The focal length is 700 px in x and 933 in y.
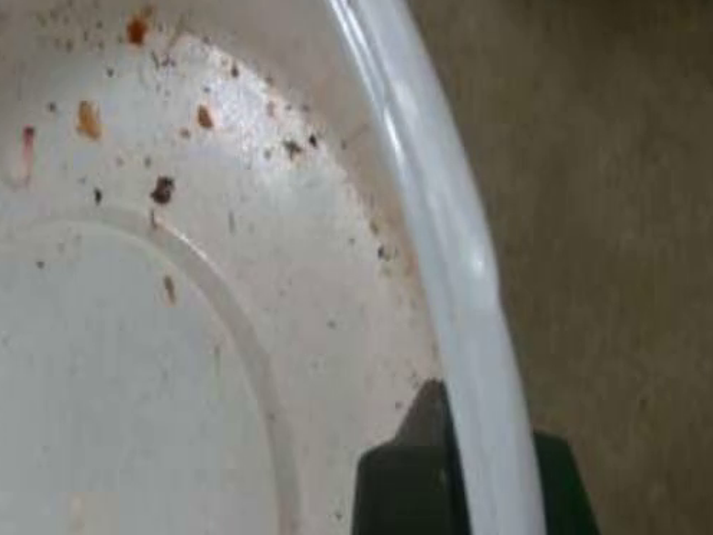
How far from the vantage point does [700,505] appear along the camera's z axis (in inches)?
24.33

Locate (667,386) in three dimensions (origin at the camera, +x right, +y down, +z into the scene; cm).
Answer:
(29.4, 8.4, 63.9)

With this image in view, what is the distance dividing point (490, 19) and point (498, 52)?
0.026 m

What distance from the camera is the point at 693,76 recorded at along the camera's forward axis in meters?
0.645

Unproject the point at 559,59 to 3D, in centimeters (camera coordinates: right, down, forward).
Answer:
(20.1, -15.1, 69.6)

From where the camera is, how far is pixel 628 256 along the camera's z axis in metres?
0.660

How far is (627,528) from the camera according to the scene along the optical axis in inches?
25.46

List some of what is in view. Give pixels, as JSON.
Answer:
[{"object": "white container", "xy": [68, 423]}]

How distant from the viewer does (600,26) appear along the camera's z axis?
0.683 meters

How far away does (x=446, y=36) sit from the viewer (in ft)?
2.447

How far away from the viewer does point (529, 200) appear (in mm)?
702

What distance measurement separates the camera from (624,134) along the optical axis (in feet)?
2.190

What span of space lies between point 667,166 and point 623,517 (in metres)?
0.254
